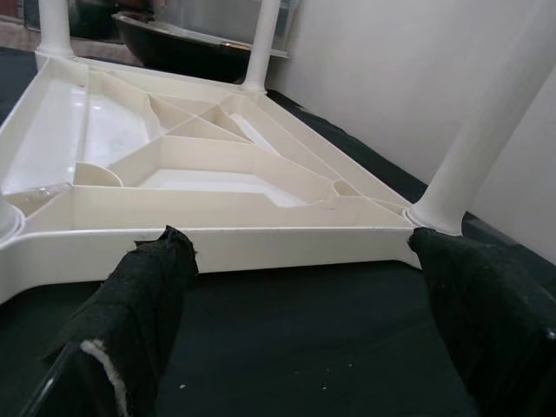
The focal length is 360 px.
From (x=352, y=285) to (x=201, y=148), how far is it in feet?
0.596

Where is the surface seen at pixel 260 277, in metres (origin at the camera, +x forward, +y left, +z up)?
(0.204, 0.012, -0.041)

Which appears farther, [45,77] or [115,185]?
[45,77]

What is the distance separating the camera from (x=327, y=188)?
31.0 centimetres

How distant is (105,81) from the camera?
44.9 cm

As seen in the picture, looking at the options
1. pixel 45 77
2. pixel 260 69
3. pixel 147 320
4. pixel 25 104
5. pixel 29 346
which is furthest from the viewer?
pixel 260 69

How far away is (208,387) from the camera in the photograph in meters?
0.149

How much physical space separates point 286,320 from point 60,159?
222 millimetres

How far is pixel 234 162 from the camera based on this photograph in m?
0.341

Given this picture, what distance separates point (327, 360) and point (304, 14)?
0.797 metres

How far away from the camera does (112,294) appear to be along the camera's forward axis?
64 millimetres

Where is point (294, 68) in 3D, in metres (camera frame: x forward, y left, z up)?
(0.826, -0.032, 0.327)

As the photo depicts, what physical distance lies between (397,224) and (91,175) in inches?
8.41

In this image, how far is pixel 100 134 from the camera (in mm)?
344

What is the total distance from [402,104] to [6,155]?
544mm

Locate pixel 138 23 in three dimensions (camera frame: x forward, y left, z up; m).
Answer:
(0.743, 0.302, 0.392)

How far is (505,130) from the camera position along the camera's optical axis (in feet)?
0.843

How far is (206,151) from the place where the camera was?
0.324 metres

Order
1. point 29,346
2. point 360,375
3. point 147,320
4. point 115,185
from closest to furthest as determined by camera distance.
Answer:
point 147,320
point 29,346
point 360,375
point 115,185

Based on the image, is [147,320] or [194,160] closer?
[147,320]

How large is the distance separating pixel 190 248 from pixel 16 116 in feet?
0.809

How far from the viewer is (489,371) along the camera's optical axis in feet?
0.223

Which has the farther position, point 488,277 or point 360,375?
point 360,375
